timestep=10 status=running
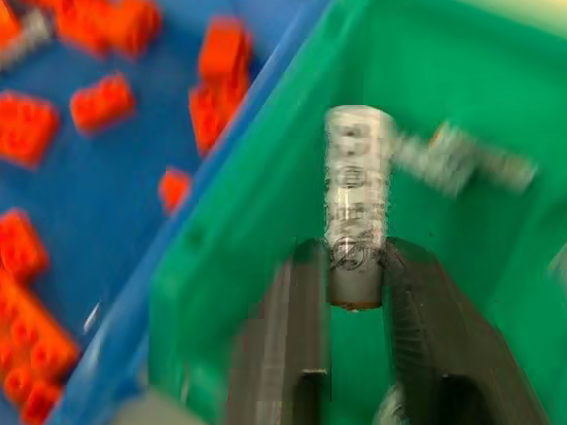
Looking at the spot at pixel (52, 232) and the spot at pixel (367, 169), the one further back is the spot at pixel (52, 232).
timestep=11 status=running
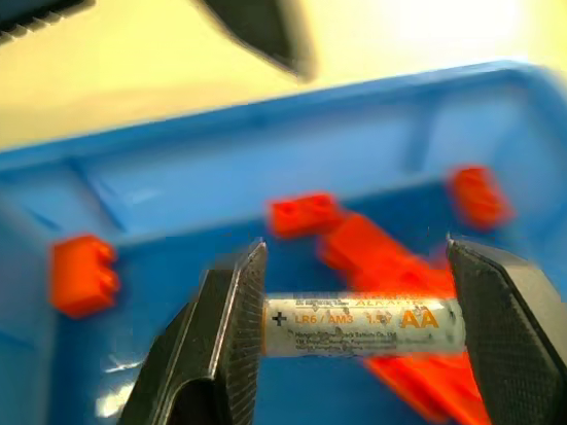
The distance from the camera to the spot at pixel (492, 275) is 7.6 cm.
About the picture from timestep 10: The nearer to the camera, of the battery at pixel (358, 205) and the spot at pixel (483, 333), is the spot at pixel (483, 333).
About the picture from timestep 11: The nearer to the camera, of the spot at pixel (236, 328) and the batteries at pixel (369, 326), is the spot at pixel (236, 328).
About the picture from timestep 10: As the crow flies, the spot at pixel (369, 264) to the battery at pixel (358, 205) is 1.5 cm.
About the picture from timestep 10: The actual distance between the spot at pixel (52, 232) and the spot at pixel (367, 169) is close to 18.4 cm.
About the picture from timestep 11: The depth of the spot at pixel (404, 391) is 13.7 cm.
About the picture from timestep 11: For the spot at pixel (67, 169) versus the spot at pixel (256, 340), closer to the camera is the spot at pixel (256, 340).
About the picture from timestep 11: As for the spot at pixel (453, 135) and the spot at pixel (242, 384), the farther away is the spot at pixel (453, 135).
